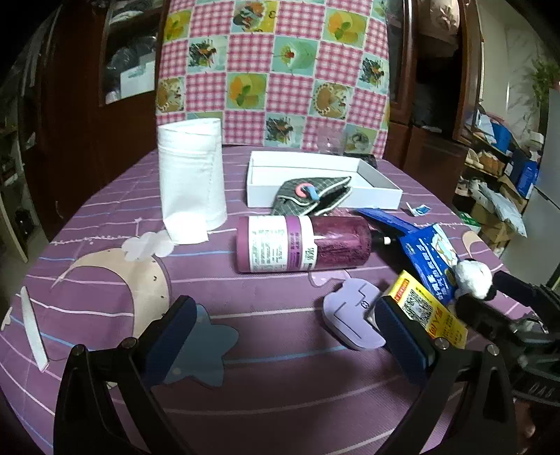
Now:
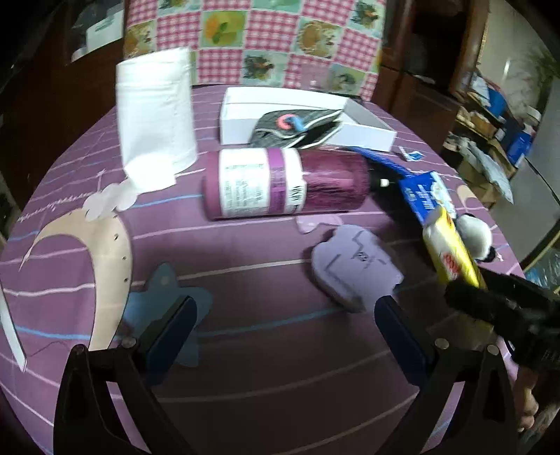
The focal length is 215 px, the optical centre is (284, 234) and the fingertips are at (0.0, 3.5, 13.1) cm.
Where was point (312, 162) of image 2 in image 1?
[323, 228]
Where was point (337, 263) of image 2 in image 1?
[343, 309]
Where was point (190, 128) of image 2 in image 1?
[222, 192]
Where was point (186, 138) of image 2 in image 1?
[219, 201]
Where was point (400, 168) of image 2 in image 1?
[404, 226]
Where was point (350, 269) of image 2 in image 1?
[353, 315]
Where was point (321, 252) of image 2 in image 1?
[330, 301]
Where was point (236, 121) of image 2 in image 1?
[261, 187]
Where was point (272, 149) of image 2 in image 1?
[290, 217]
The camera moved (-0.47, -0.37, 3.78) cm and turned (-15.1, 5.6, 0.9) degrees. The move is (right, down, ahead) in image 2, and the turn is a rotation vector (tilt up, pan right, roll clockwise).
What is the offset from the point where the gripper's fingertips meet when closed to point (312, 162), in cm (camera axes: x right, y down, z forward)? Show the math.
Match in image 1: (323, 228)
Lens distortion: small
Without the rotation = (323, 228) rotated by (15.1, -5.6, -0.9) degrees = (302, 169)
Shift in x = 302 - 312 = -10 px
Pixels from centre = 302 - 284 = 18 px
Depth = (focal length * move right - pixels from centre * move ahead) / shift = (215 * (-0.47) - 18 * 3.78) / (-10) = (-101.05 - 68.04) / (-10) = -169.09 / (-10) = 16.9 cm
Right of the camera: about 2.3 cm
Down from the camera: about -5.9 cm
Offset = (right, down, depth) - fingertips = (2.3, -5.9, 16.9) - (0.0, 3.5, 13.1) = (2.3, -9.4, 3.8) cm
Between the fingers? no
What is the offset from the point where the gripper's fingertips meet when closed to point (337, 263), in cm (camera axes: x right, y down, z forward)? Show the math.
Match in image 1: (343, 309)
Lens distortion: too large to triangulate
Depth by eye: about 14.1 cm
Right of the camera = (x - centre x) * depth / focal length = (337 - 284) * 14.1 / 215 = 3.5 cm
Down from the camera = (y - centre y) * depth / focal length = (263 - 234) * 14.1 / 215 = 1.9 cm
Offset = (right, down, depth) - fingertips = (3.5, 1.9, 14.1) - (0.0, 3.5, 13.1) = (3.5, -1.6, 1.0) cm
Between the fingers? maybe
